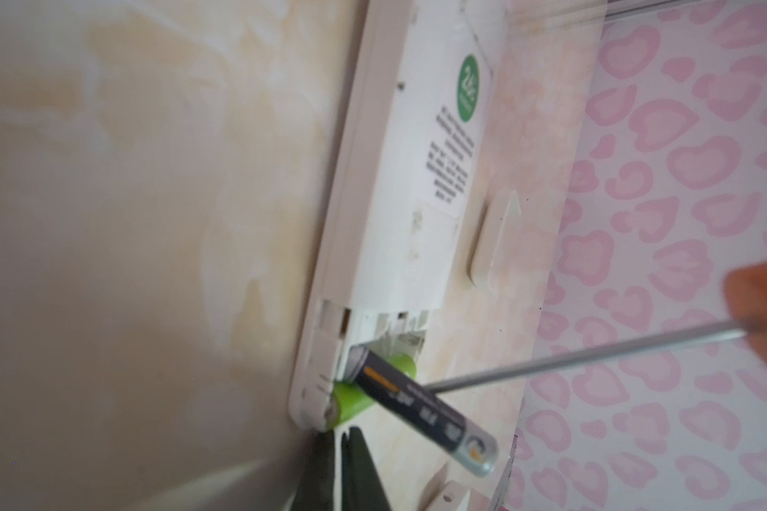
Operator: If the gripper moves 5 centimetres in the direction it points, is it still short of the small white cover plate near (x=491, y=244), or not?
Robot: Yes
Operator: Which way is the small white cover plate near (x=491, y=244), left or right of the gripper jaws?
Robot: Right
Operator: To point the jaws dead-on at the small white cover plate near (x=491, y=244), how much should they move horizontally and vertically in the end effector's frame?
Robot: Right 87 millimetres and up 21 millimetres
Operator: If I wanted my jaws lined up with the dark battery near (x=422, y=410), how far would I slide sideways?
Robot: Right 23 millimetres
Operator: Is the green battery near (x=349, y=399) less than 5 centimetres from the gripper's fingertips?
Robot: Yes
